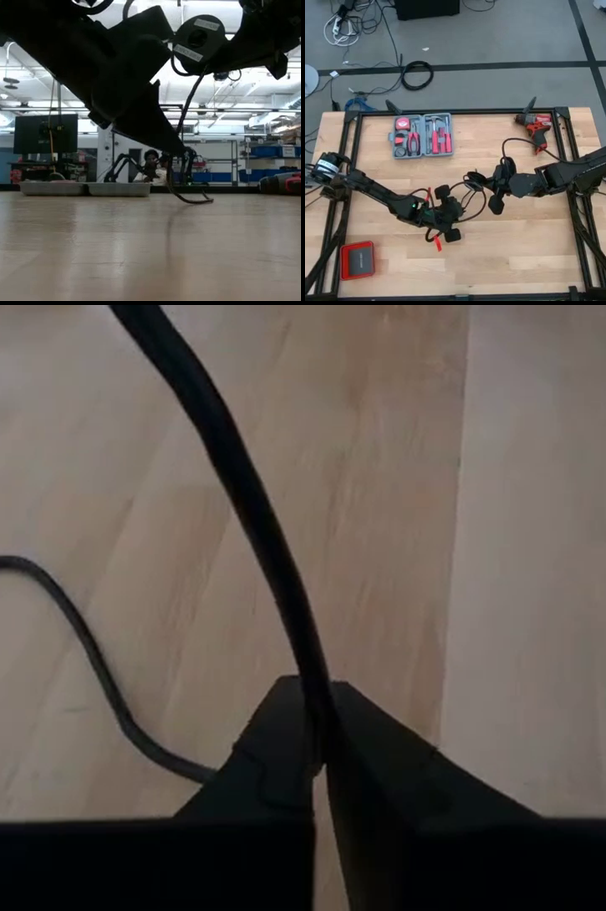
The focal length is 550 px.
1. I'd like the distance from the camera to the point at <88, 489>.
around 23.7 centimetres
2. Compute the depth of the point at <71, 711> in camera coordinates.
around 18.1 centimetres
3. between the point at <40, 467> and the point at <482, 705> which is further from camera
the point at <40, 467>
